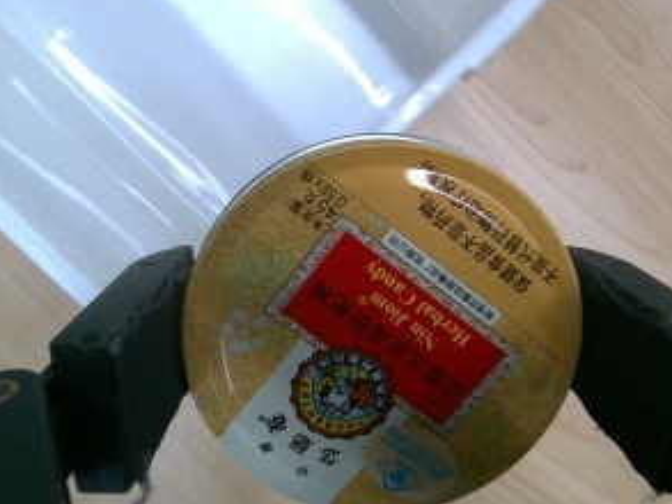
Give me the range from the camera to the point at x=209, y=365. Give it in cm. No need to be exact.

8 cm

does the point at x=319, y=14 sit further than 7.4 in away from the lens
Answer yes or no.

yes

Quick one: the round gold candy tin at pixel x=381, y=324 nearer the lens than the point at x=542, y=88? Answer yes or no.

yes

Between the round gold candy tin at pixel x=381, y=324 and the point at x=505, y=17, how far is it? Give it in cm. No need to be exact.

10 cm

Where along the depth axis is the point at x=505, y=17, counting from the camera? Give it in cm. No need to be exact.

13 cm

